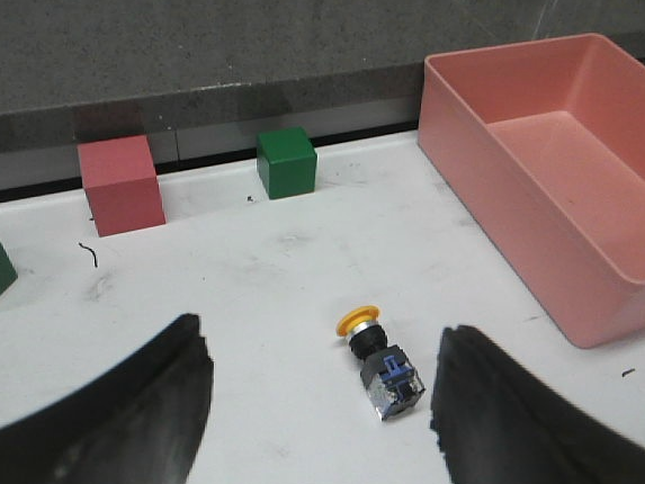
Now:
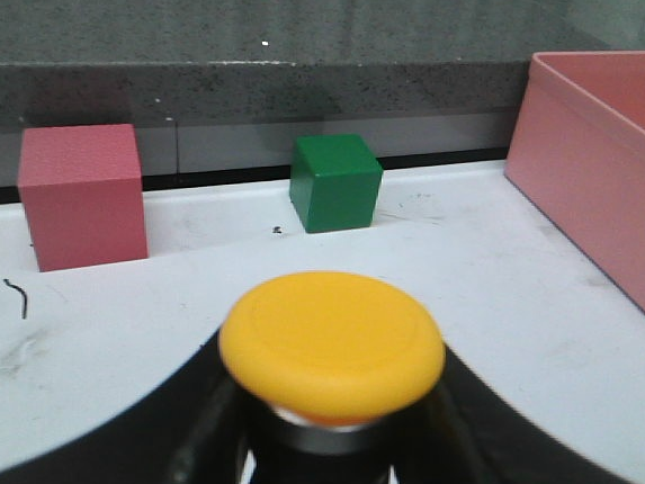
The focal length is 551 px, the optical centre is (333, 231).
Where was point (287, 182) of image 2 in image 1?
[256, 162]
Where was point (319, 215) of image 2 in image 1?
[276, 187]
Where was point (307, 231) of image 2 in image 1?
[270, 198]
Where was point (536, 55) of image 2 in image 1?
[427, 58]
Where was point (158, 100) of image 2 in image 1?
[160, 117]
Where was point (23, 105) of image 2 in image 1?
[74, 129]
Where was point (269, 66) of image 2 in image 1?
[233, 88]
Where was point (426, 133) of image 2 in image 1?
[355, 116]
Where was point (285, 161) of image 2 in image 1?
[253, 145]
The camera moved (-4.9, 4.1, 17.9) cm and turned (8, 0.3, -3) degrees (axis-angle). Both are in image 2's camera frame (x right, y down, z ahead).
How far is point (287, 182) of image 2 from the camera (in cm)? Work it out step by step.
Match in image 1: (256, 162)
Lens distortion: small
Without the rotation = (256, 162) rotated by (-8, -0.3, 3) degrees = (255, 235)
Disparity in y = 235 - 182 = 53 px
Pixels from centre = 235 - 231 = 4 px
Depth = (focal length * move down - pixels from centre * move ahead) / disparity = (551 * 4.1 - 4 * 17.9) / 53 = (2259.1 - 71.6) / 53 = 2187.5 / 53 = 41.3 cm
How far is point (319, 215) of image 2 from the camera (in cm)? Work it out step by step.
Match in image 1: (276, 187)
Lens distortion: small
Without the rotation = (276, 187) rotated by (-8, -0.3, 3) degrees = (274, 261)
Disparity in y = 261 - 215 = 46 px
Pixels from centre = 261 - 231 = 30 px
Depth = (focal length * move down - pixels from centre * move ahead) / disparity = (551 * 4.1 - 30 * 17.9) / 46 = (2259.1 - 537) / 46 = 1722.1 / 46 = 37.4 cm
